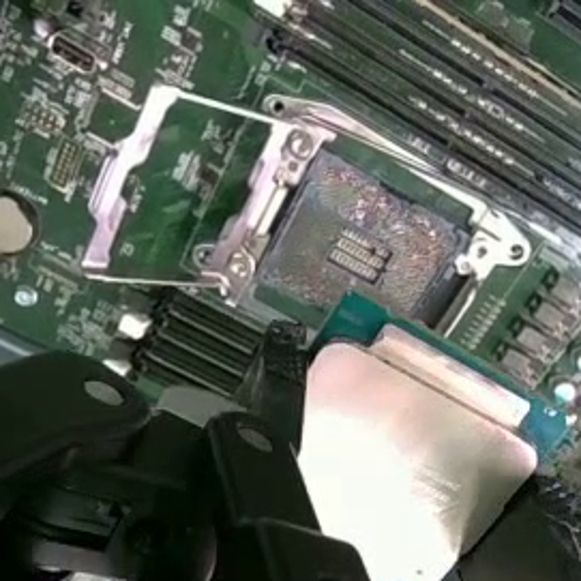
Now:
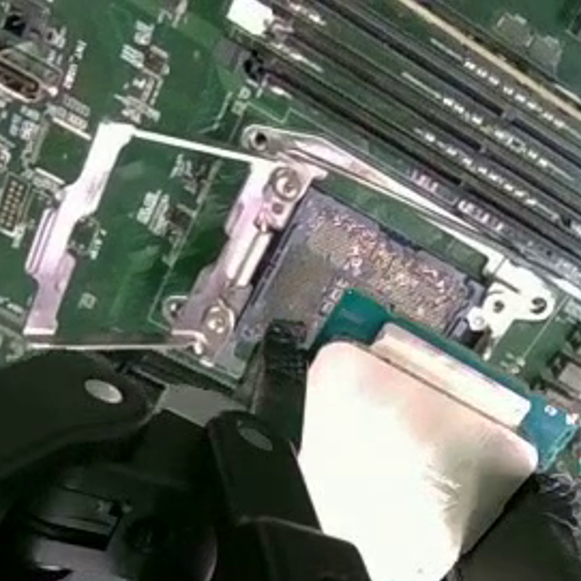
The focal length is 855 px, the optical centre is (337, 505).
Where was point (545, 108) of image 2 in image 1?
[520, 79]
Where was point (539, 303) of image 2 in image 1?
[517, 250]
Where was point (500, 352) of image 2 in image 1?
[484, 294]
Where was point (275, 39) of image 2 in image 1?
[293, 21]
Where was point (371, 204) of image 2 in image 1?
[373, 163]
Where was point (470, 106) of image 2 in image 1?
[456, 78]
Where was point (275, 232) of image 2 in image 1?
[290, 187]
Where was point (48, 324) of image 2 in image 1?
[102, 258]
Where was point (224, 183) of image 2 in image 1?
[247, 144]
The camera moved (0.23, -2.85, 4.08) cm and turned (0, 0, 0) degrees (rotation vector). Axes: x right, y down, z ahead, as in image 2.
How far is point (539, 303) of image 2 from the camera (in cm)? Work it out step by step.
In image 1: (517, 250)
Lens distortion: small
Without the rotation = (517, 250) rotated by (0, 0, 0) degrees = (517, 250)
Shift in y = 250 - 303 = -53 px
Pixels from centre = 250 - 505 = -255 px
Depth = (focal length * move down - pixels from centre * move ahead) / shift = (855 * (-2.85) - (-255) * 4.08) / (-53) = (-2436.75 - (-1040.4)) / (-53) = -1396.35 / (-53) = 26.3 cm
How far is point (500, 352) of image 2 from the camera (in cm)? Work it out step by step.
In image 1: (484, 294)
Lens distortion: small
Without the rotation = (484, 294) rotated by (0, 0, 0) degrees = (484, 294)
Shift in y = 294 - 352 = -58 px
Pixels from centre = 294 - 505 = -211 px
Depth = (focal length * move down - pixels from centre * move ahead) / shift = (855 * (-2.85) - (-211) * 4.08) / (-58) = (-2436.75 - (-860.88)) / (-58) = -1575.87 / (-58) = 27.2 cm
